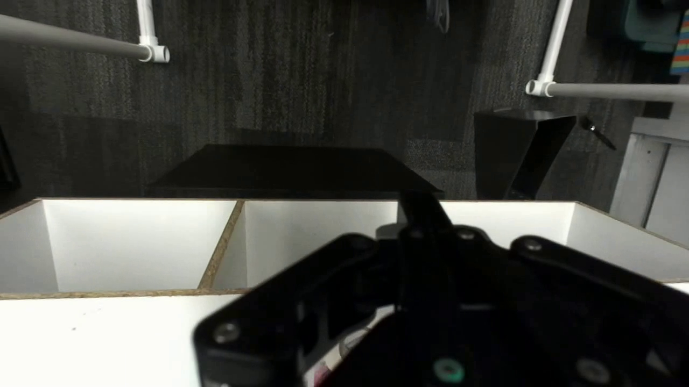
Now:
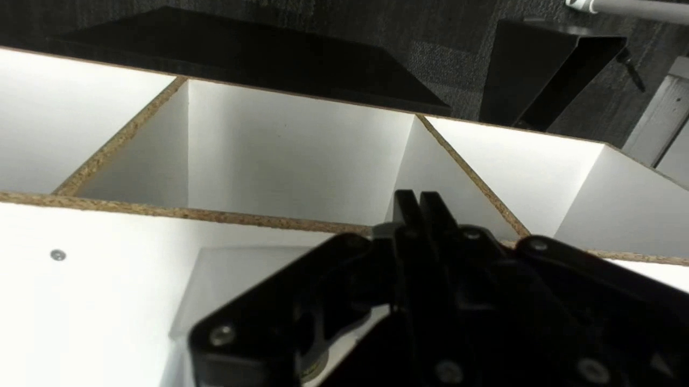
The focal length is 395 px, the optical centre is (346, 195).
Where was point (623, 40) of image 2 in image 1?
[573, 117]
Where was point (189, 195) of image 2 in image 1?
hidden
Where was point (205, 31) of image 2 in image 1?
[244, 160]
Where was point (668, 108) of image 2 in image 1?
[642, 160]
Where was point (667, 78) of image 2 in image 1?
[632, 136]
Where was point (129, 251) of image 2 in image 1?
hidden
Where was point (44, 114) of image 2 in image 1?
[141, 242]
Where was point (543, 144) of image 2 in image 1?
[524, 209]
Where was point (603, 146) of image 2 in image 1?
[574, 204]
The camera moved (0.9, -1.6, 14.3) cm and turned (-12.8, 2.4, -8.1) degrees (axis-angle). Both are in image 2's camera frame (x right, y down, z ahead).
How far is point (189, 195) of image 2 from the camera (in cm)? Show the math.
In image 1: hidden, so can't triangulate
Depth ≈ 54.8 cm
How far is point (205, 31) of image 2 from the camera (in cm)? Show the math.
In image 1: (244, 160)
Lens distortion: small
Without the rotation = (244, 160) rotated by (12.8, -2.4, 8.1) degrees = (233, 50)
Shift in x = 233 - 205 = 28 px
Pixels from centre = 233 - 346 = -113 px
Depth = (focal length × move right - pixels from centre × move ahead) / shift = (395 × 0.9 - (-113) × 14.3) / 28 = (355.5 - (-1615.9)) / 28 = 1971.4 / 28 = 70.4 cm
